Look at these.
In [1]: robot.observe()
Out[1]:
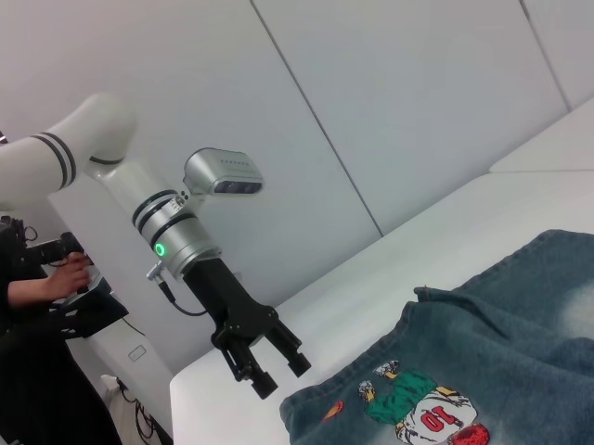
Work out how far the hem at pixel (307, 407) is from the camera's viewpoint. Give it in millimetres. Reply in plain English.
I'd say 527 millimetres.
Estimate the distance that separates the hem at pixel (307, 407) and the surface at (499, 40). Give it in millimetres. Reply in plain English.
About 670 millimetres, straight-line.
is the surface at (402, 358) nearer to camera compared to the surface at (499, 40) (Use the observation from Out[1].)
Yes.
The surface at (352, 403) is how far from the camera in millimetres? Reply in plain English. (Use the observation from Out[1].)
About 512 millimetres from the camera.
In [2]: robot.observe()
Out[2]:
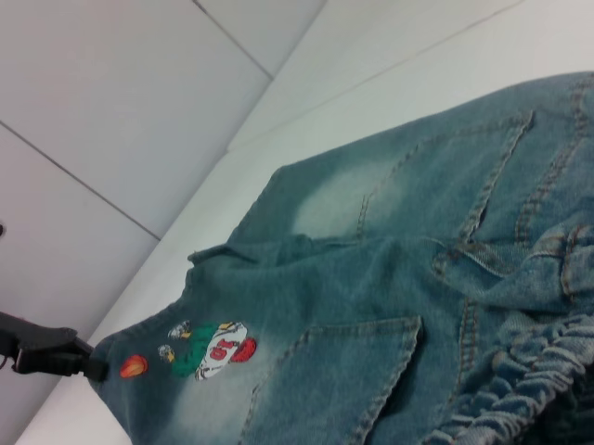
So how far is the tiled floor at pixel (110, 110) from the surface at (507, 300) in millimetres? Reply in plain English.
Roughly 792 millimetres in a straight line.
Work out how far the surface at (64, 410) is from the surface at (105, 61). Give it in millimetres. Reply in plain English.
Around 531 millimetres.
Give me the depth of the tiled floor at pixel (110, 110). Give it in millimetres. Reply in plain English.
About 912 millimetres from the camera.
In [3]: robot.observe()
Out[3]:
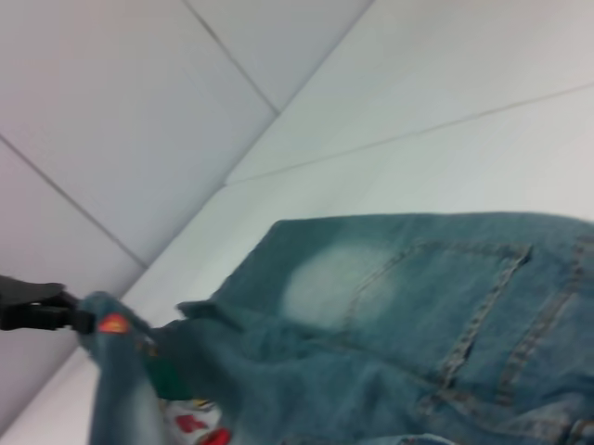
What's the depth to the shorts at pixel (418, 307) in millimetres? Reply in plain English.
Estimated at 402 millimetres.
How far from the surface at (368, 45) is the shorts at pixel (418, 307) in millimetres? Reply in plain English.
approx 745 millimetres
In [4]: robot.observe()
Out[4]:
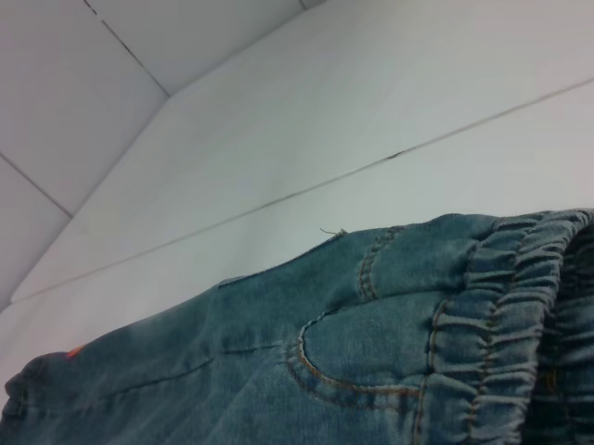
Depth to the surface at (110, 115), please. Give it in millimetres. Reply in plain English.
Looks like 1093 millimetres.
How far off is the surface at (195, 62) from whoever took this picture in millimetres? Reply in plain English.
1138 millimetres from the camera.
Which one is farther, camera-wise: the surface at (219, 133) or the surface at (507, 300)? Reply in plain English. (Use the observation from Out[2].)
I'd go with the surface at (219, 133).
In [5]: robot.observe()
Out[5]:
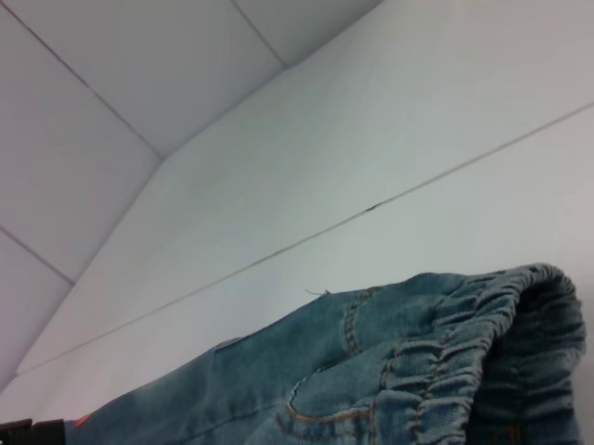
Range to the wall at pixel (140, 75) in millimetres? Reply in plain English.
1119 millimetres from the camera.
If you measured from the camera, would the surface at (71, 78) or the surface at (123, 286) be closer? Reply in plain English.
The nearer one is the surface at (123, 286).
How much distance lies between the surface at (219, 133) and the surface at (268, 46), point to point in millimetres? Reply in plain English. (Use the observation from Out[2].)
Around 208 millimetres.
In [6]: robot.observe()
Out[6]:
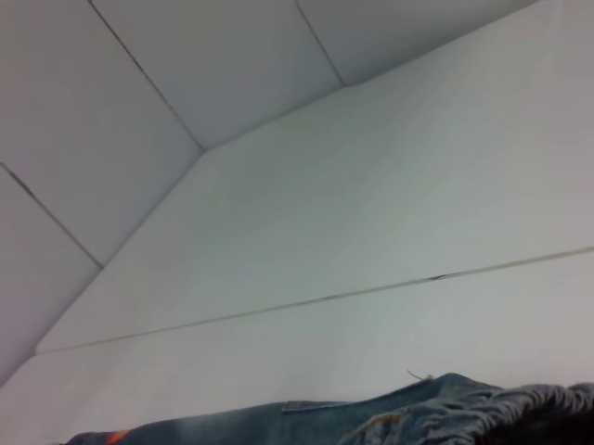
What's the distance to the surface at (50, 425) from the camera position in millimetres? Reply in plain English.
Roughly 654 millimetres.
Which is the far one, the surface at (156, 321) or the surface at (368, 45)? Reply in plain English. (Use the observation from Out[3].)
Farther: the surface at (368, 45)
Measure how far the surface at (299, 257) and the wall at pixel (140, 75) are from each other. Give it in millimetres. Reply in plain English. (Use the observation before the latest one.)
759 millimetres or so.
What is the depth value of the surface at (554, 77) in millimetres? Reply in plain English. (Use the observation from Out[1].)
The camera is 938 millimetres from the surface at (554, 77).
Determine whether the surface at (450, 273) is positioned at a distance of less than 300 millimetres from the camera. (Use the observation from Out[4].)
Yes.
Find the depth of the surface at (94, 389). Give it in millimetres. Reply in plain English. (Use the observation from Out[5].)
621 millimetres.
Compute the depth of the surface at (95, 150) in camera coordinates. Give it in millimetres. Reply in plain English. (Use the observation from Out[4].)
The camera is 1052 millimetres from the surface at (95, 150).
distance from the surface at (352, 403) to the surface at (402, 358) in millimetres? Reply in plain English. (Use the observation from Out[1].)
That's roughly 65 millimetres.
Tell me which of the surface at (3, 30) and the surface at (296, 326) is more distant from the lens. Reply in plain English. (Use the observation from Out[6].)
It's the surface at (3, 30).
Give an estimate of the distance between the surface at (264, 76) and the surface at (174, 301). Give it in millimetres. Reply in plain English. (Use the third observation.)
Close to 517 millimetres.
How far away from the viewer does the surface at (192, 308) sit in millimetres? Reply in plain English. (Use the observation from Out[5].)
Around 594 millimetres.
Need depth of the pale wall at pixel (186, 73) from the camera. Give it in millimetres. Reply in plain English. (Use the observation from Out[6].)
Roughly 1122 millimetres.
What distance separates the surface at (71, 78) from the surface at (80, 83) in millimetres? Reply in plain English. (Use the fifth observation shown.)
~19 millimetres
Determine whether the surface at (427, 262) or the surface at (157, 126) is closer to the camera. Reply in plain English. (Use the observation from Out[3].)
The surface at (427, 262) is nearer.
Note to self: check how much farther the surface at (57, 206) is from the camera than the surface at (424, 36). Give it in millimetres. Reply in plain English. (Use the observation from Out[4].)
Roughly 385 millimetres.
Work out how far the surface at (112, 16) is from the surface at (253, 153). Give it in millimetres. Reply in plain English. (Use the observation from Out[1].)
Around 260 millimetres, point to point.
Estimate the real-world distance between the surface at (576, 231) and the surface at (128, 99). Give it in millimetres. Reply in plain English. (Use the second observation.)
It comes to 815 millimetres.
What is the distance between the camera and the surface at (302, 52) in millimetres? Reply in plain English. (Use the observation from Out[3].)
The camera is 1129 millimetres from the surface at (302, 52).
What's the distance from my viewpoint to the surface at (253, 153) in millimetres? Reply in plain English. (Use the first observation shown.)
Maybe 833 millimetres.
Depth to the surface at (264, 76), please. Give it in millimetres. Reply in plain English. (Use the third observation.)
About 1080 millimetres.
